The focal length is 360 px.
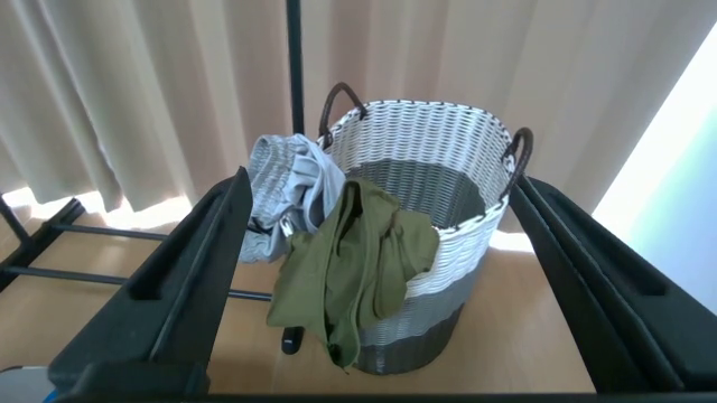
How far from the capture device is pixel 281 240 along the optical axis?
0.51 meters

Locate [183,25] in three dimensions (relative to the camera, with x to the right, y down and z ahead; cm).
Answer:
(-35.2, -36.0, 72.3)

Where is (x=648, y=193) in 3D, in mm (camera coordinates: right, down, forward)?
(686, -28, 859)

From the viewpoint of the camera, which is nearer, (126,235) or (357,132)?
(357,132)

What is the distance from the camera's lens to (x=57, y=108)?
850mm

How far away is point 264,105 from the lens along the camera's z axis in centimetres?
86.7

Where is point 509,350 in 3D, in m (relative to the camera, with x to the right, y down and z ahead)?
(0.352, 0.343, 0.852)

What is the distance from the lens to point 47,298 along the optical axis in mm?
830

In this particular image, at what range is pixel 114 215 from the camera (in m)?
1.02

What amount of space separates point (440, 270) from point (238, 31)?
25.07 inches

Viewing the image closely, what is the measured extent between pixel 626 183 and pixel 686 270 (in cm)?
25.4

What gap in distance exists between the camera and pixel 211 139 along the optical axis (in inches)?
35.37

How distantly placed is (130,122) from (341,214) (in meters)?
0.73

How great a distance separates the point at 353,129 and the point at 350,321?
421 millimetres

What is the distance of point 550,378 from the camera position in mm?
820

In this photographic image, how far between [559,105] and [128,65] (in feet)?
3.33

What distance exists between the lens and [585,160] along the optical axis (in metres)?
0.94

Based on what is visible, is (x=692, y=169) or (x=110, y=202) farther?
(x=110, y=202)

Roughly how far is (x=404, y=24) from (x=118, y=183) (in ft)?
2.83

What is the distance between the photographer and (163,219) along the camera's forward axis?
1.02m
